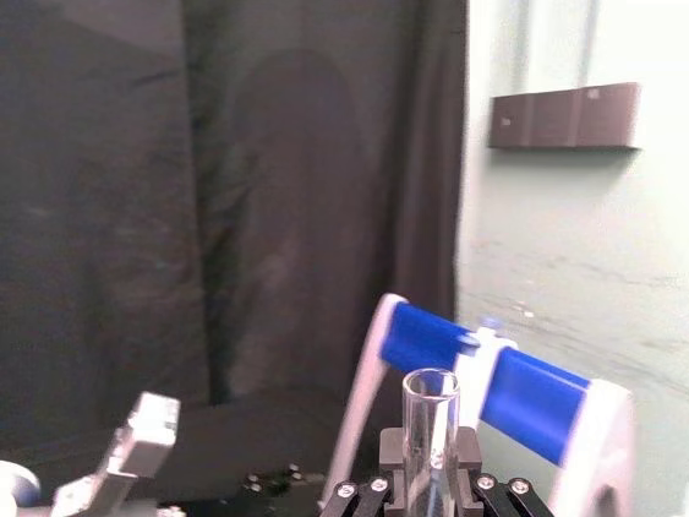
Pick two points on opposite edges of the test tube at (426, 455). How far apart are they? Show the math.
Actual size ≈ 1.5 cm
Edges: (404, 455), (455, 455)
Size in pixels = 455 - 404 = 51 px
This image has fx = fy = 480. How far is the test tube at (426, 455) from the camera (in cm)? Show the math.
Distance from the camera = focal length × actual size / size in pixels = 480 × 1.5 / 51 = 14.1 cm
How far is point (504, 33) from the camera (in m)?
0.84
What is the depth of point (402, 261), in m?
0.93
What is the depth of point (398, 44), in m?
0.82
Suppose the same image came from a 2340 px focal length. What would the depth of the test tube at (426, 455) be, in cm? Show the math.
Distance from the camera = focal length × actual size / size in pixels = 2340 × 1.5 / 51 = 68.8 cm
